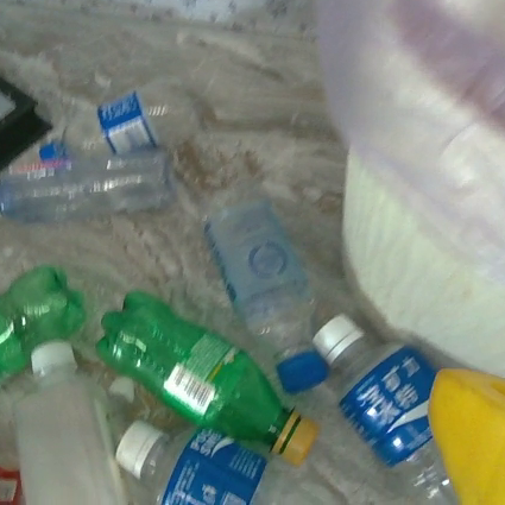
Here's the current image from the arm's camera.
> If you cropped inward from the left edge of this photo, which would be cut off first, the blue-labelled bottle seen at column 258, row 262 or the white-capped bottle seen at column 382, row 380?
the blue-labelled bottle
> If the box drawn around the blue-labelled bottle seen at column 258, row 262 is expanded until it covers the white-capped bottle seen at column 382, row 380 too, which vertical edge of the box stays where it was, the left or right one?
left
